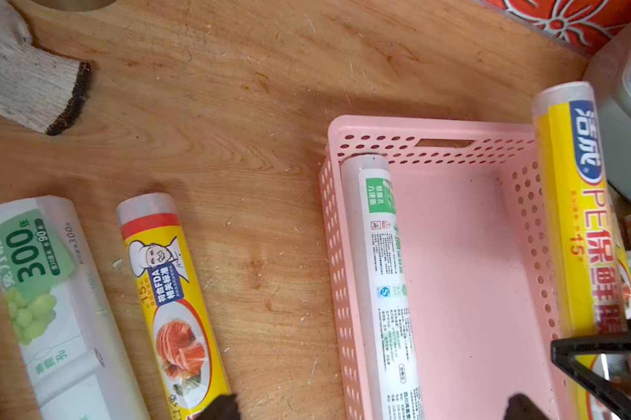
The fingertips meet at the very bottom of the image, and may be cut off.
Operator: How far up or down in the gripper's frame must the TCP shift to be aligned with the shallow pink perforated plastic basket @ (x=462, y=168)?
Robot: 0.048 meters down
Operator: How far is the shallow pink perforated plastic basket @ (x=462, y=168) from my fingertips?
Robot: 0.345 meters
